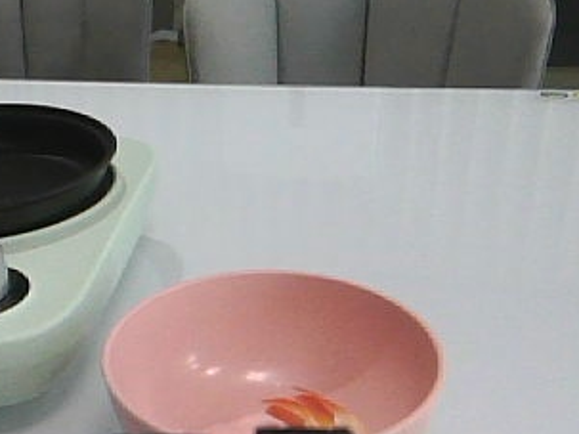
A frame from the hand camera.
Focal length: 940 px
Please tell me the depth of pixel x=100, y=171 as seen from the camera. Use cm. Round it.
48cm, roughly.

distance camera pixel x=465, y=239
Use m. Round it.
The camera is 0.60m from pixel x=465, y=239.

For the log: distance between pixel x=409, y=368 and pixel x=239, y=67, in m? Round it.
About 0.95m, straight-line.

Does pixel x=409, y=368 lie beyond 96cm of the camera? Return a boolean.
false

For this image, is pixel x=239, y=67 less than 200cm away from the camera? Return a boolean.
true

